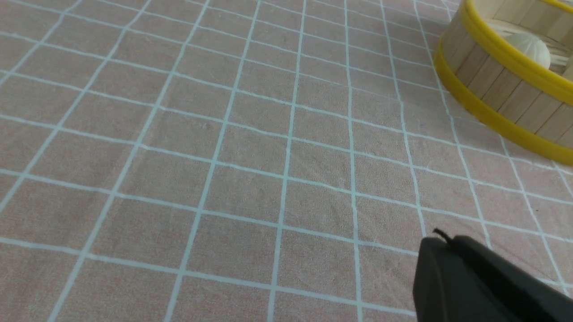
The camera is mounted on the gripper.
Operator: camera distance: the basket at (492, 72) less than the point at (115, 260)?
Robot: No.
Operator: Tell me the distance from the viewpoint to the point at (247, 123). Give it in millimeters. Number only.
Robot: 293
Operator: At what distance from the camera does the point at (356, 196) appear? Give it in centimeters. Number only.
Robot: 27.1
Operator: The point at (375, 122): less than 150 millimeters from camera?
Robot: No.
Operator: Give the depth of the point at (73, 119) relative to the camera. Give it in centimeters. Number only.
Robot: 25.3
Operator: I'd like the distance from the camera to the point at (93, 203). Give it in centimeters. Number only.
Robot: 21.7
